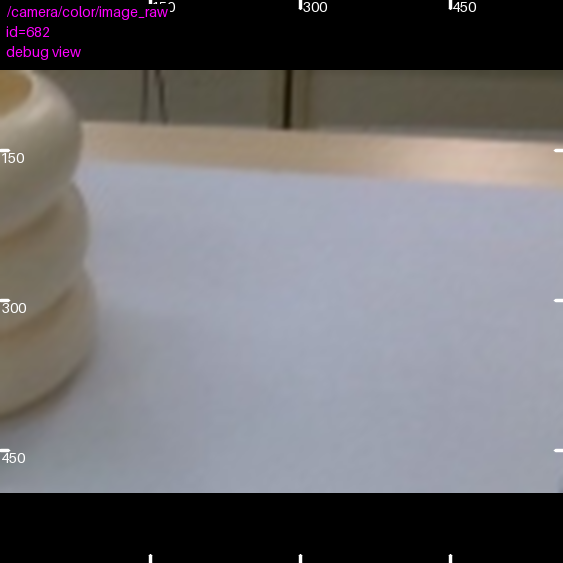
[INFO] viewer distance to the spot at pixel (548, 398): 0.303 meters.
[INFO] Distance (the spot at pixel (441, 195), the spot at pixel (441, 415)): 0.157 meters.
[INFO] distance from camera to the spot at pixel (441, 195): 0.427 meters.
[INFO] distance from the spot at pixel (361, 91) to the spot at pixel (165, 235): 1.250 meters.
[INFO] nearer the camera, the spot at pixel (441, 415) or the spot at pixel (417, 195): The spot at pixel (441, 415).
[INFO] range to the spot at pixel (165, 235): 0.388 meters.
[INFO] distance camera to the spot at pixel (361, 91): 1.588 meters.
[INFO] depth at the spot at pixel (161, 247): 0.379 meters.
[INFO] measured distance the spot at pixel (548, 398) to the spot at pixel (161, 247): 0.163 meters.
